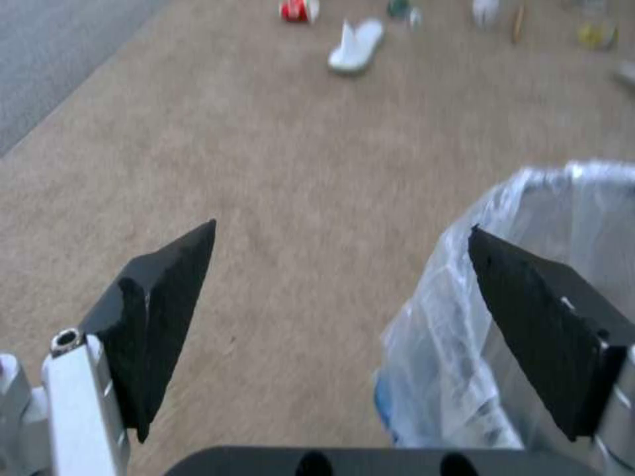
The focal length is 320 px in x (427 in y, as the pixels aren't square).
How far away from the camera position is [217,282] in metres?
0.52

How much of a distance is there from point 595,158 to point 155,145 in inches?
37.31

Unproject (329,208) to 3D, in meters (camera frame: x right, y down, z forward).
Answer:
(0.023, -0.046, 0.606)

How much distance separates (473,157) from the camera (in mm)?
671

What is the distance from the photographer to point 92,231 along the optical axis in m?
0.59

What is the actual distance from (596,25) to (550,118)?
20.11 inches

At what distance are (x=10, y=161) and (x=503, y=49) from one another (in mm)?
1280

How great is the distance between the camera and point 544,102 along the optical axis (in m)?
0.78

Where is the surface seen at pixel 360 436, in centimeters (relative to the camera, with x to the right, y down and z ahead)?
(5.3, 18.1, 39.5)

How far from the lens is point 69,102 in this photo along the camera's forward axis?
837 millimetres

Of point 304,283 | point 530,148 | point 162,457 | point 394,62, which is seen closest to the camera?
point 162,457

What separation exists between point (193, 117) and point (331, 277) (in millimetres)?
500

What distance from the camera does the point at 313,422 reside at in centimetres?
40.6

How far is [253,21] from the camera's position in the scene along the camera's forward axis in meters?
1.09

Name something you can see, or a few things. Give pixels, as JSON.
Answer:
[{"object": "bag", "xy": [450, 317]}]

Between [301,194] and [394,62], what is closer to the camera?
[301,194]

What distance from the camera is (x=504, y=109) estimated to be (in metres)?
0.76

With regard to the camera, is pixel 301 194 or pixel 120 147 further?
pixel 120 147
